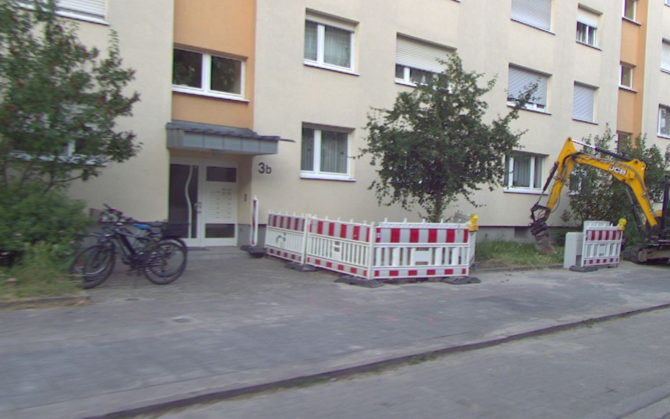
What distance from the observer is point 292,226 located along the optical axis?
12482 mm

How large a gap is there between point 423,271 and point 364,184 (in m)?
5.62

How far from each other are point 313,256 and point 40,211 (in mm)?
5058

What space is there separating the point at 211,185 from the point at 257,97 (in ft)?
7.57

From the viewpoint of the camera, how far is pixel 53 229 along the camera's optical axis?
8853mm

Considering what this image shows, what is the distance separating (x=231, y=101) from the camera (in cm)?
1414

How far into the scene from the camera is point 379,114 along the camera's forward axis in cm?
1629

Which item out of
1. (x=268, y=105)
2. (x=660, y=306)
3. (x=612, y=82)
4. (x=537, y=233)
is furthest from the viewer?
(x=612, y=82)

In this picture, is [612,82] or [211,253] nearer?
[211,253]

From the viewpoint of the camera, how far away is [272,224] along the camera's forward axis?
13.5 metres

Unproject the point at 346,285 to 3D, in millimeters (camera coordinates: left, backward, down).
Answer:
(-186, -9821, 1236)

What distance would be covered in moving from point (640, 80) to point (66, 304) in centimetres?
2465

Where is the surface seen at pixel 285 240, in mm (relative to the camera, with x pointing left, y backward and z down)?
(1083, -12800, 643)

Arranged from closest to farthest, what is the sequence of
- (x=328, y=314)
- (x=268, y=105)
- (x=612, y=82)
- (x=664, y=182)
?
(x=328, y=314) < (x=268, y=105) < (x=664, y=182) < (x=612, y=82)

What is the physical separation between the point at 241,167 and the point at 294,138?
1.51 m

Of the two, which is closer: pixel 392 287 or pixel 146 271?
pixel 146 271

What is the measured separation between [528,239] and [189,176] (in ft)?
34.3

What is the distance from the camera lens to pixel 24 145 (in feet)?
31.4

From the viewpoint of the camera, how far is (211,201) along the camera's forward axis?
14320 mm

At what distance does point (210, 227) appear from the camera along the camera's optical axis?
1615 cm

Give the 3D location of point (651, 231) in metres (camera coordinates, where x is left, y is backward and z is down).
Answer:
(-8.88, -16.36, 0.59)

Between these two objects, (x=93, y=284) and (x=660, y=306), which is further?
(x=660, y=306)

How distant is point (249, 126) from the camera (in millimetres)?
14178
